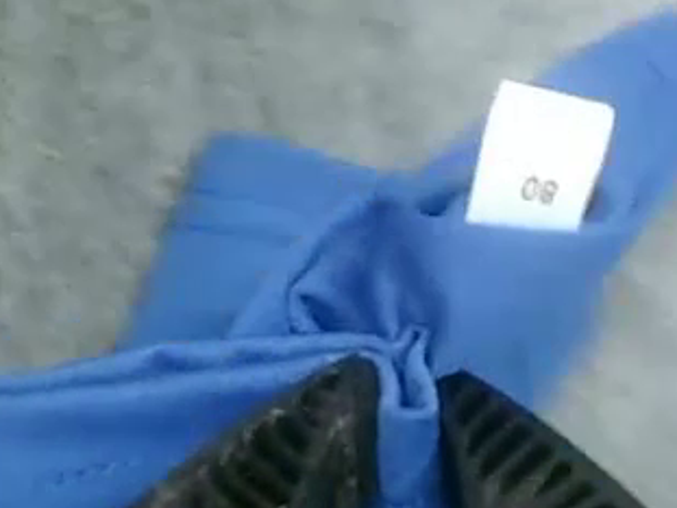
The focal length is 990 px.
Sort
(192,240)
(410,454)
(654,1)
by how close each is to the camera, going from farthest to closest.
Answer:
(654,1), (192,240), (410,454)

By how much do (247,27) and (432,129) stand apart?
4.0cm

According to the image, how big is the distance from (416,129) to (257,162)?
3.3 centimetres

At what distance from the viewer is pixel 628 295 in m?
0.207

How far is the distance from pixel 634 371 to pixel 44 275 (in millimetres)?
121

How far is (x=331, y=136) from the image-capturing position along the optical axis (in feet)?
0.619

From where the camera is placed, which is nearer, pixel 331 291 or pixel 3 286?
pixel 331 291

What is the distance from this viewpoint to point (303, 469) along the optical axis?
0.111 m

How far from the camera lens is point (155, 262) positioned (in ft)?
0.600

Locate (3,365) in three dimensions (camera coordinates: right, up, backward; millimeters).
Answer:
(-59, -20, -183)

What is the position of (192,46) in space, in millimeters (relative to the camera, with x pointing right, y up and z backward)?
(-26, 37, -182)

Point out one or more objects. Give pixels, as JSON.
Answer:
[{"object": "white label", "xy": [540, 160]}]

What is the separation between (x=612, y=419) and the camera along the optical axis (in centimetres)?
21.1

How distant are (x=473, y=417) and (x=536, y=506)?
0.072 feet

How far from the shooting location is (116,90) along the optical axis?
18.0 centimetres

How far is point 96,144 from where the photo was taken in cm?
18.1

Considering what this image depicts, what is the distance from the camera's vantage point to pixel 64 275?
0.599 ft

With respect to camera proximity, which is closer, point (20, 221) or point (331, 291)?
point (331, 291)
